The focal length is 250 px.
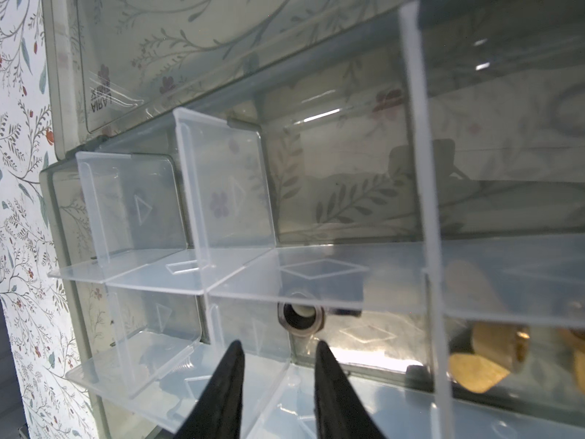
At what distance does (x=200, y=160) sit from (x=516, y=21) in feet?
0.39

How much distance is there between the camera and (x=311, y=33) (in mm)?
114

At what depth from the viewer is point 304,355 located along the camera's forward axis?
0.474 feet

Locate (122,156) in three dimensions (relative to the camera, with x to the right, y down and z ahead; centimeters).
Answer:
(-9.6, -3.4, 13.3)

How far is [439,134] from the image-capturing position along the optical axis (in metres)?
0.10

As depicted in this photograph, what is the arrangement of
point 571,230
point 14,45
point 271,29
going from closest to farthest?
point 571,230, point 271,29, point 14,45

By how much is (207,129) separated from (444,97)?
0.305 ft

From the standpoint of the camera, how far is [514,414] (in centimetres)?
10.2

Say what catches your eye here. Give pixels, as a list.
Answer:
- dark nut (300,318)

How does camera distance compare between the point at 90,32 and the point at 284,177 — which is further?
the point at 90,32

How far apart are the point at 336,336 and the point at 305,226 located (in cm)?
5.8

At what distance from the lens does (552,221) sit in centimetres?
9.2

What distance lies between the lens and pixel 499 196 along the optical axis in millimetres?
97

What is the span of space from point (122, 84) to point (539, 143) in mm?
241

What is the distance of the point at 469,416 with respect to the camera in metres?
0.10

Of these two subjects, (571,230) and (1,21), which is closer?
(571,230)

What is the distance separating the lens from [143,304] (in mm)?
139

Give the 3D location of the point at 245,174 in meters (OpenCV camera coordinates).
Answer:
(-0.023, -0.020, 0.117)
